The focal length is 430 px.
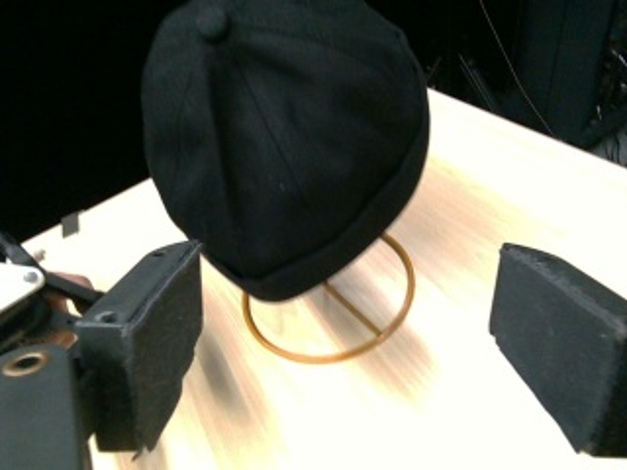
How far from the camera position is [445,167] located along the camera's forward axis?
0.47 m

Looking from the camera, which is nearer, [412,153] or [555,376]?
[555,376]

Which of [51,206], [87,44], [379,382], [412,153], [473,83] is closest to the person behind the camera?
[412,153]

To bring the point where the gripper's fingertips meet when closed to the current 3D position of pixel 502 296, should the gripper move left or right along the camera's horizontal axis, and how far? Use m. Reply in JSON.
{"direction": "right", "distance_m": 0.035}

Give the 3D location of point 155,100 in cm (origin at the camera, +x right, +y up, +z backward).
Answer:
(-8.1, 6.9, -21.5)

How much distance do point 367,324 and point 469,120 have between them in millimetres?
310

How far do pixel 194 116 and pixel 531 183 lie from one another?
35.0 centimetres

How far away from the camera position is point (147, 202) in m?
0.55

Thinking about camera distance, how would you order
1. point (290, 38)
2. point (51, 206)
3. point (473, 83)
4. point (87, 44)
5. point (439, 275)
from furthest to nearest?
point (473, 83) > point (51, 206) > point (87, 44) > point (439, 275) > point (290, 38)

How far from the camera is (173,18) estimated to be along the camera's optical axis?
21.4cm

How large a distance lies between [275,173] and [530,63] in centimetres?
139.6

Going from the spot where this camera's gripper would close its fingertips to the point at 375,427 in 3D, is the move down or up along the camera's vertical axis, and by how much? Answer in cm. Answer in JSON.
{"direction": "down", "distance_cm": 12.5}

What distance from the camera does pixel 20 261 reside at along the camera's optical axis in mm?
227

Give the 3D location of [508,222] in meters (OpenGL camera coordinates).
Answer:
(0.179, 0.012, -0.394)

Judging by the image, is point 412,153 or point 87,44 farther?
point 87,44

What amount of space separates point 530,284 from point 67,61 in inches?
46.49

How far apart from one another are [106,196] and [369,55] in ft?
3.96

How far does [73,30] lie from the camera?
96.1 centimetres

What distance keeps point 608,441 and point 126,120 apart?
125.2cm

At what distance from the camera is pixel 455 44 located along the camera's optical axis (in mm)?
1385

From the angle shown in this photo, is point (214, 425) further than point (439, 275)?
No

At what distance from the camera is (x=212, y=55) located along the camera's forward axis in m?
0.20

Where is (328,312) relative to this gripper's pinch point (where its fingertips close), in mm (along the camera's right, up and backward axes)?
(6, -58, -257)

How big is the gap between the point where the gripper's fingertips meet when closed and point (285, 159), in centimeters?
10.2

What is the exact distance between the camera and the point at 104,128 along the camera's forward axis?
44.19 inches

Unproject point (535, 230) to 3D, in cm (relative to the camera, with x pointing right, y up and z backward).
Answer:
(19.7, 0.4, -38.1)

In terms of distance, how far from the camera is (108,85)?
1.07 meters
